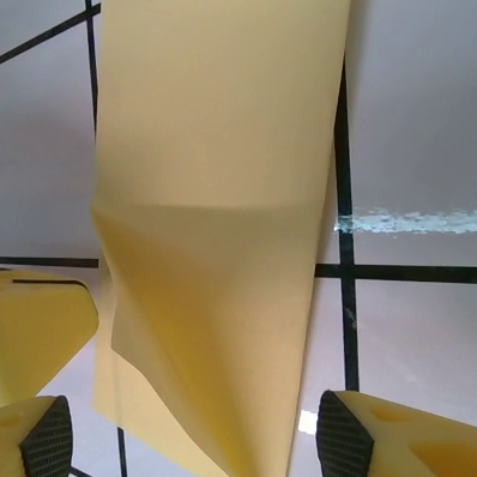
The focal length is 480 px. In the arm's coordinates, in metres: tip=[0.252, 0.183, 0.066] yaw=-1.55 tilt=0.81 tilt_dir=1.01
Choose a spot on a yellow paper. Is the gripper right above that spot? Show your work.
Yellow paper: pixel (223, 41)
Spot straight below the gripper: (322, 353)
Offset right in the picture ≈ -0.030 m
Offset up in the picture ≈ 0.094 m
Picture right, in the arm's axes = (cos(yaw), sin(yaw)) = (cos(-1.55), sin(-1.55)) = (0.021, -1.000)
Picture up, in the arm's axes = (-sin(yaw), cos(yaw)) = (1.000, 0.021)
Move = offset right × picture right + offset up × picture up = -0.030 × (0.021, -1.000) + 0.094 × (1.000, 0.021) = (0.093, 0.032) m
New position = tip + move = (0.252, 0.183) + (0.093, 0.032) = (0.345, 0.215) m
Distance to move = √(0.093² + 0.032²) = 0.098 m
Lined up (within 0.02 m)? 0.098 ≥ 0.02, so no
